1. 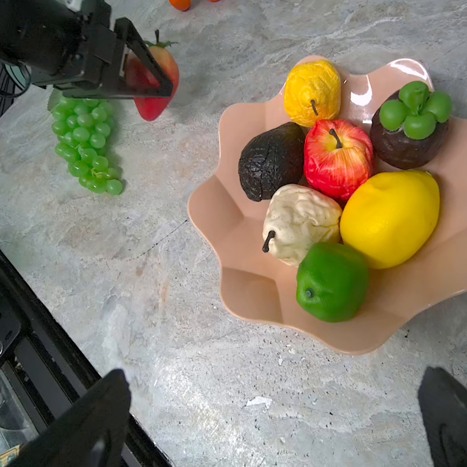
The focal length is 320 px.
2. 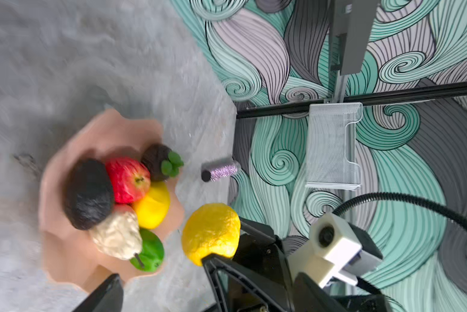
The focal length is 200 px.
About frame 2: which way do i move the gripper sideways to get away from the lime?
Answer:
Right
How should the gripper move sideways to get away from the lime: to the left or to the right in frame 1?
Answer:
Left
